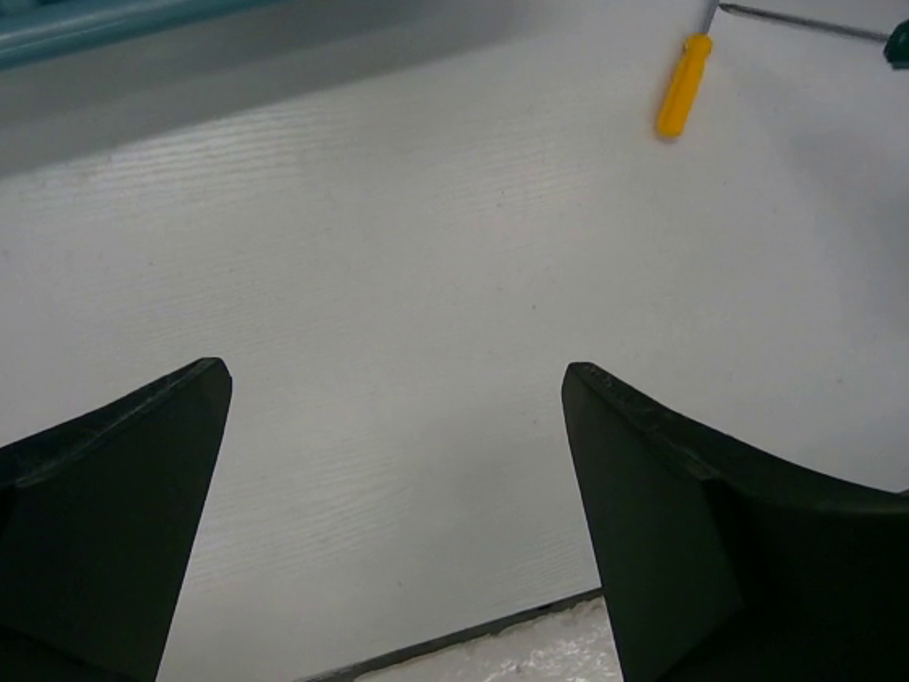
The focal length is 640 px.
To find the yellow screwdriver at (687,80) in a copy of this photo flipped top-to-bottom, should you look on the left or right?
right
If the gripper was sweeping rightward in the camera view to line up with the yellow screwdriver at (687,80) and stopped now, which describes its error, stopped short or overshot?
stopped short
